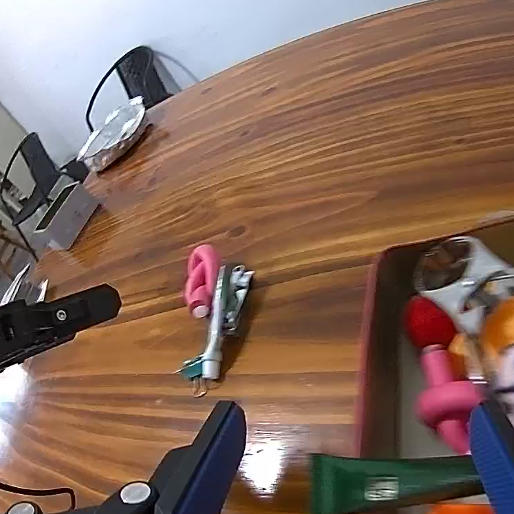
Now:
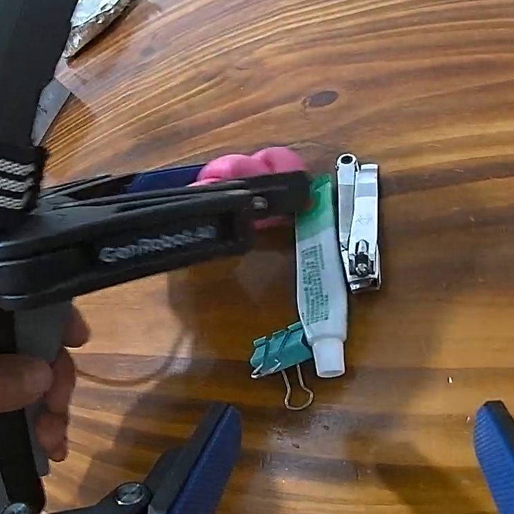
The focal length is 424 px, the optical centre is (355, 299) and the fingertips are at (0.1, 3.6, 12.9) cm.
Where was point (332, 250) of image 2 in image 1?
[220, 316]
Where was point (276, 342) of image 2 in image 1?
[192, 362]
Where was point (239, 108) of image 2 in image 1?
[197, 234]
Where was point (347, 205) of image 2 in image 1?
[231, 294]
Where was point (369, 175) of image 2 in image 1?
[245, 277]
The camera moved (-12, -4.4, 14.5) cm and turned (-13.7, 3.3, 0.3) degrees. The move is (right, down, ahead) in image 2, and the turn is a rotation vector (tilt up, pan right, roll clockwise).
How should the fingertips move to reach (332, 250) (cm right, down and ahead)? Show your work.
Match in image 1: (220, 316)
Lens distortion: small
Without the rotation = (220, 316) rotated by (13.7, -3.3, -0.3) degrees = (189, 214)
Shift in x = 189 - 332 = -143 px
Pixels from centre = 189 - 355 = -166 px
Depth = (focal length · move right - pixels from centre · move ahead) / shift = (424 · (-12) - (-166) · 14.5) / (-143) = (-5088 - (-2407)) / (-143) = -2681 / (-143) = 18.7 cm
Right of the camera = (x - centre x) · depth / focal length = (332 - 355) · 18.7 / 424 = -1.0 cm
Down from the camera = (y - centre y) · depth / focal length = (250 - 299) · 18.7 / 424 = -2.2 cm
Offset = (right, down, depth) - fingertips = (-1.0, -2.2, 18.7) - (0.1, 3.6, 12.9) = (-1.1, -5.8, 5.8) cm
Between the fingers? no
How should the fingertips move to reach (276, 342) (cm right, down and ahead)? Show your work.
Match in image 1: (192, 362)
Lens distortion: too large to triangulate
Depth ≈ 18.0 cm
Right of the camera = (x - centre x) · depth / focal length = (276 - 355) · 18.0 / 424 = -3.4 cm
Down from the camera = (y - centre y) · depth / focal length = (342 - 299) · 18.0 / 424 = 1.8 cm
Offset = (right, down, depth) - fingertips = (-3.4, 1.8, 18.0) - (0.1, 3.6, 12.9) = (-3.5, -1.8, 5.1) cm
Between the fingers? no
